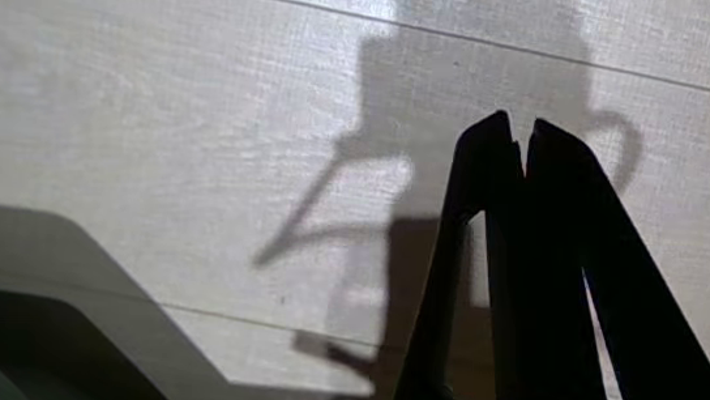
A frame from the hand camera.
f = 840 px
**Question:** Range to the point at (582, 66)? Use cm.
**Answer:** 47.7 cm.

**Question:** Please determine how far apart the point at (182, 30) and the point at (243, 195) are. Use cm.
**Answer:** 10.2 cm.

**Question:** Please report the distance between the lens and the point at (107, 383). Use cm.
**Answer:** 55.7 cm.

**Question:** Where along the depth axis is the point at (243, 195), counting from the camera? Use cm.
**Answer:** 51.8 cm.

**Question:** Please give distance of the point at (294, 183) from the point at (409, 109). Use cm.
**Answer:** 8.2 cm.

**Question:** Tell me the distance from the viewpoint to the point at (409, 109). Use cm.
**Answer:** 49.4 cm.

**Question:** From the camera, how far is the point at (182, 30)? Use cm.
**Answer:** 49.9 cm.

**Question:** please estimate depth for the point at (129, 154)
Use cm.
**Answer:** 52.0 cm.

